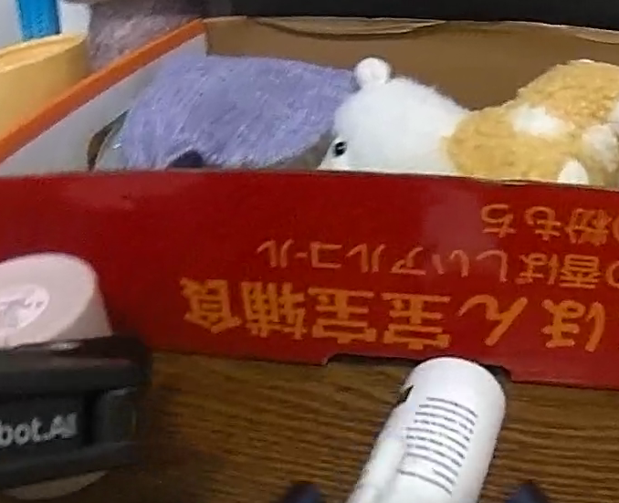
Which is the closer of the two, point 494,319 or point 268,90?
point 494,319

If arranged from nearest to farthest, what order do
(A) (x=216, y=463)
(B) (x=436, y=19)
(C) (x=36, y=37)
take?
1. (A) (x=216, y=463)
2. (B) (x=436, y=19)
3. (C) (x=36, y=37)

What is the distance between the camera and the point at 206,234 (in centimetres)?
20.3

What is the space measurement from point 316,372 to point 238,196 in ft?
0.21

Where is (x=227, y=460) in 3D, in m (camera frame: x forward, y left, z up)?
(0.189, 0.025, -0.059)

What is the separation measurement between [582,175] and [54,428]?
0.610 feet

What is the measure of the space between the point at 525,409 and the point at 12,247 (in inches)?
7.18

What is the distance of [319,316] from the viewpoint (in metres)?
0.21

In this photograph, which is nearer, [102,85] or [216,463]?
[216,463]

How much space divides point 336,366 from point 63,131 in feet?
0.53

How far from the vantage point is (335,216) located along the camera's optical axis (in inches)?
7.38

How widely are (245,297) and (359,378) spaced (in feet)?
0.15

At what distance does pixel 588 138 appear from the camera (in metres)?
0.23

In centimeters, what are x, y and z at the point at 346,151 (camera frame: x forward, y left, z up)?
(27.4, -1.4, 4.1)

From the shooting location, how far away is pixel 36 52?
17.25 inches

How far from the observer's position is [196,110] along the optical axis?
264 millimetres

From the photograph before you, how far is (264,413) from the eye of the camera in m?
0.20

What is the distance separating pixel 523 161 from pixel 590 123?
0.120 ft

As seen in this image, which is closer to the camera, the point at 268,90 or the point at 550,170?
the point at 550,170

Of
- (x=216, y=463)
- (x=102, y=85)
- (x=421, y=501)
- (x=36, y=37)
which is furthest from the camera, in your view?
(x=36, y=37)

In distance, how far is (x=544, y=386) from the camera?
0.20 metres

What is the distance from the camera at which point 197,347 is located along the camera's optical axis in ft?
0.75

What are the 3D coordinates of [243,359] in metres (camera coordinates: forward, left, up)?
(0.228, 0.023, -0.036)
